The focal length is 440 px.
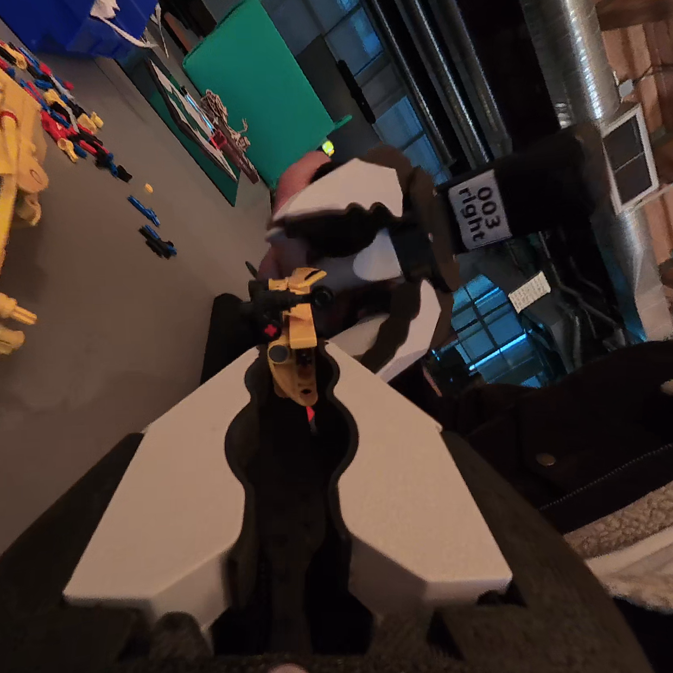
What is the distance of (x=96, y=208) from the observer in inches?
12.49

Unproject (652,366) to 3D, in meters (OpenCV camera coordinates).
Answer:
(0.245, 0.027, 0.370)

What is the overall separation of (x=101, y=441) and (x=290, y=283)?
113mm

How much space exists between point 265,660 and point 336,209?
0.153 metres

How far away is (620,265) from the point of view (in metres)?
4.361

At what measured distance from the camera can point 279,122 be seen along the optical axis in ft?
4.375

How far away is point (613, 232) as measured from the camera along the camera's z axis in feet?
13.574

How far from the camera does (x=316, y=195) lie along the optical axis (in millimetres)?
171

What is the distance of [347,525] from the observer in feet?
0.232

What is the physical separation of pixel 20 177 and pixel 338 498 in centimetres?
18.3

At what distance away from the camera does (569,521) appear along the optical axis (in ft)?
0.959

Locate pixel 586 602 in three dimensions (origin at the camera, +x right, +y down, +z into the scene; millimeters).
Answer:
(35, 39, 62)

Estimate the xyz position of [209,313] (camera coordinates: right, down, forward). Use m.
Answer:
(-0.116, -0.019, 0.383)

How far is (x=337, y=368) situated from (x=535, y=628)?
7.4cm

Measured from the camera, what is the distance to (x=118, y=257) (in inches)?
11.82

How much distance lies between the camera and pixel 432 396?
1.395 feet
